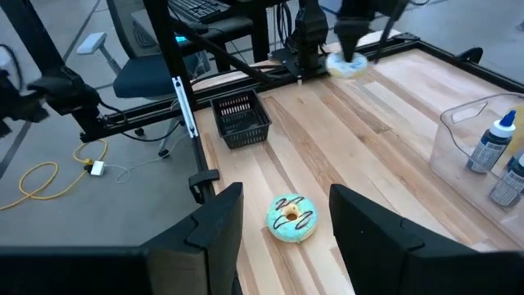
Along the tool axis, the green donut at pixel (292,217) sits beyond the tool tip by 265 millimetres.
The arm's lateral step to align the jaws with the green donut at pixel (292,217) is 37 millimetres to the right.
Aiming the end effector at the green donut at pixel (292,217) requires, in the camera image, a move down.
